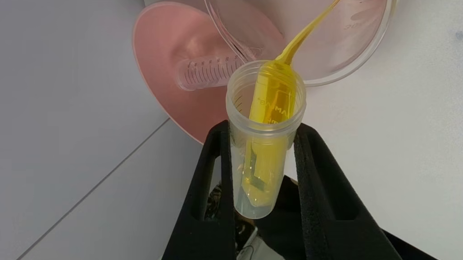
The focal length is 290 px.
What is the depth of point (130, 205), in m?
0.482
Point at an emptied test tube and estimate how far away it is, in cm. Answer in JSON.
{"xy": [203, 72], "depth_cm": 26.5}
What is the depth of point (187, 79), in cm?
28.1
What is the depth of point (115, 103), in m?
0.354
